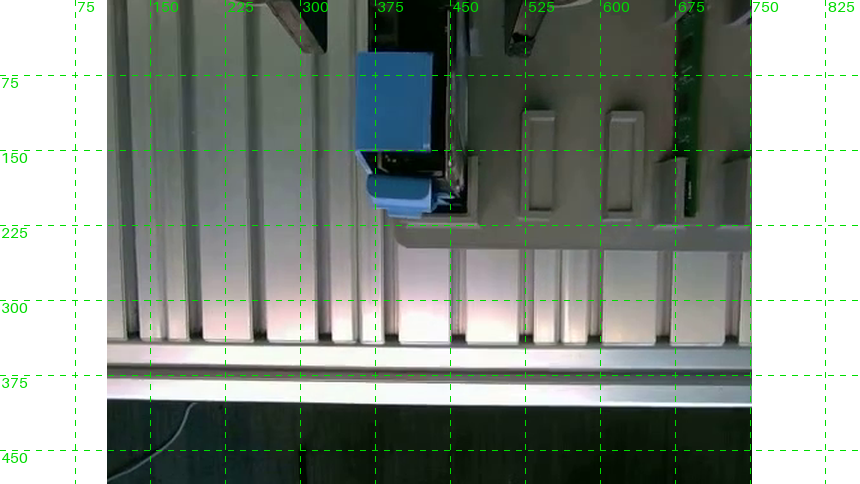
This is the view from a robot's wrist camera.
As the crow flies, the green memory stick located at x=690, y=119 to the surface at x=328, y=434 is 107 centimeters.
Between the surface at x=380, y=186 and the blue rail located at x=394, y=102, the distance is 2 centimeters.
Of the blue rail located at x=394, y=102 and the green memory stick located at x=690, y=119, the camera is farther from the green memory stick.
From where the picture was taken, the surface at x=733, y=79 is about 27 centimeters away.
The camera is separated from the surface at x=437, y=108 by 14 centimeters.
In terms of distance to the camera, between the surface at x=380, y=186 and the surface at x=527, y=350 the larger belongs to the surface at x=527, y=350.
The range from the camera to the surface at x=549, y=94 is 28 centimeters.
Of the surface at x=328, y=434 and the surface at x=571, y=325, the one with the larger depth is the surface at x=328, y=434.
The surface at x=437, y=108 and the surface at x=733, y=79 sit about 22 centimeters from each other.
